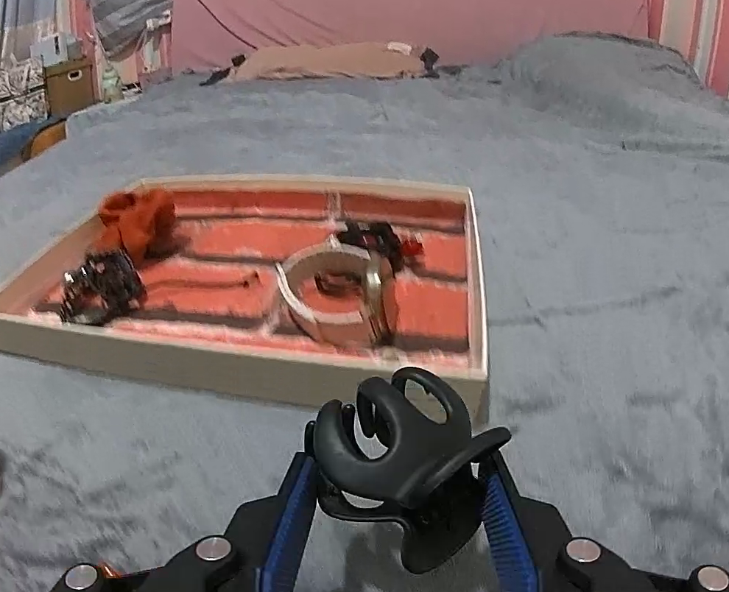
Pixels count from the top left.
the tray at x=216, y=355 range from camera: 0.200 meters.
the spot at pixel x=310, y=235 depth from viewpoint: 0.372 meters.
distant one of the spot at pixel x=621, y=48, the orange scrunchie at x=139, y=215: The spot at pixel x=621, y=48.
